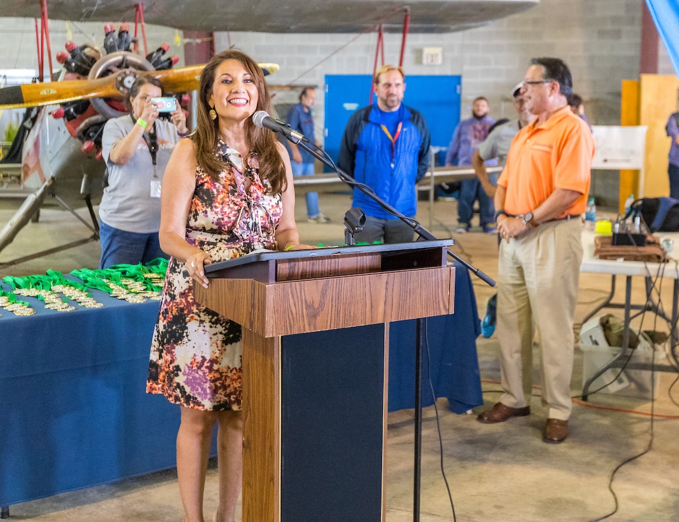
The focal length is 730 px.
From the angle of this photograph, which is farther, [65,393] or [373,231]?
[373,231]

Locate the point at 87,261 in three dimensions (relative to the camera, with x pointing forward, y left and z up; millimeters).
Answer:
(6547, 2270, 0)

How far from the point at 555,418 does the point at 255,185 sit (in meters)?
1.94

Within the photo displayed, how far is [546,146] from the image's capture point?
301 centimetres

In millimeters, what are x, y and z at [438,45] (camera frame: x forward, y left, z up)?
(12289, -1673, 3652)

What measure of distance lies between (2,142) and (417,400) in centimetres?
416

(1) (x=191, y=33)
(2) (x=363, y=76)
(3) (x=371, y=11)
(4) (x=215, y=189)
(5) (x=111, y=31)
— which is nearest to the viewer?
(4) (x=215, y=189)

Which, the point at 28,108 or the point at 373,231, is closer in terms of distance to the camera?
the point at 373,231

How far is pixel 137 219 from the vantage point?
3170mm

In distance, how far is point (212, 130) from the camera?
183 cm

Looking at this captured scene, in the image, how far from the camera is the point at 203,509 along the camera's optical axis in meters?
2.39

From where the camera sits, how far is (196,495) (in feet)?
6.44

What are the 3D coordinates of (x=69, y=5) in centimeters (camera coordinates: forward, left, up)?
(464, 173, 164)

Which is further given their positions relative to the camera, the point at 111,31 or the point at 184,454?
the point at 111,31

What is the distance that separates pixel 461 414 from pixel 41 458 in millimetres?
1876

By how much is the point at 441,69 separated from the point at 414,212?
8.87 metres

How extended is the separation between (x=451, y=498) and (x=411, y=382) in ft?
2.53

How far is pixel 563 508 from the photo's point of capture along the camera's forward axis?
2.51 m

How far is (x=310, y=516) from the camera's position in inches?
61.7

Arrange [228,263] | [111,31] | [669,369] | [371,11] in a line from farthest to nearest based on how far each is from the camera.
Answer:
[371,11] > [111,31] > [669,369] > [228,263]

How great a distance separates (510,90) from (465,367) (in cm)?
970

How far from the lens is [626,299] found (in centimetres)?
366

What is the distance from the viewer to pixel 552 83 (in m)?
3.04
